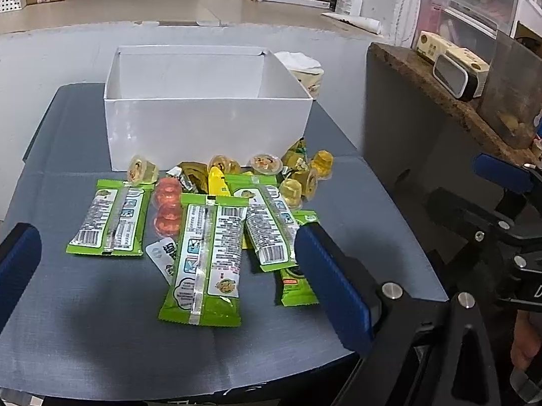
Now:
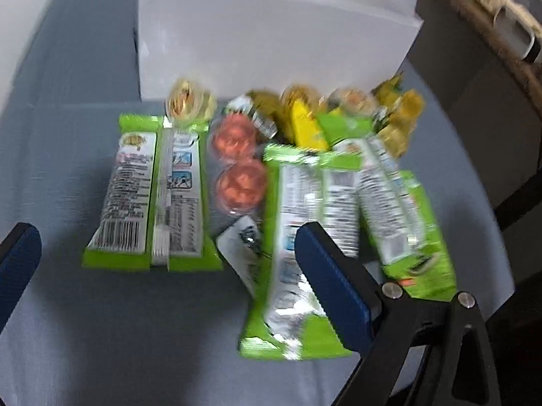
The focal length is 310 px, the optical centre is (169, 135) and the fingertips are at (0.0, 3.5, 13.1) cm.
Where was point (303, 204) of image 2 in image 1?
[201, 226]
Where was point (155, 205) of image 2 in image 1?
[109, 225]
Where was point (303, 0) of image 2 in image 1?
[225, 98]
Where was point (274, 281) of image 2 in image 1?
[180, 272]
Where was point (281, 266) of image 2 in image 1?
[184, 262]
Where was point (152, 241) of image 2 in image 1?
[104, 242]
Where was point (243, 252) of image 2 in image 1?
[165, 257]
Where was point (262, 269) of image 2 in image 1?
[175, 267]
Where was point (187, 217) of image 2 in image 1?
[126, 230]
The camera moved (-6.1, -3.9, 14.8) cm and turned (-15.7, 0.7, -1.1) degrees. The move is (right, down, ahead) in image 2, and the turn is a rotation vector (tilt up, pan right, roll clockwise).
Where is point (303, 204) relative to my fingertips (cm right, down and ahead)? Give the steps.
Same point in image 1: (201, 226)
Lens distortion: too large to triangulate
Depth by eye ≈ 19.2 cm
Right of the camera ≈ 9.1 cm
Down from the camera ≈ 4.7 cm
From the fingertips = (right, down, depth) - fingertips = (9.1, 4.7, 19.2) - (0.0, 3.5, 13.1) = (9.1, 1.2, 6.1) cm
Between the fingers? no
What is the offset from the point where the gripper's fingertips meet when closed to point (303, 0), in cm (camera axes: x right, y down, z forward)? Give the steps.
Same point in image 1: (225, 98)
Lens distortion: too large to triangulate
Depth by eye ≈ 20.8 cm
Right of the camera ≈ 10.4 cm
Down from the camera ≈ -10.5 cm
From the fingertips = (right, down, depth) - fingertips = (10.4, -10.5, 20.8) - (0.0, 3.5, 13.1) = (10.4, -14.0, 7.7) cm
Between the fingers? no
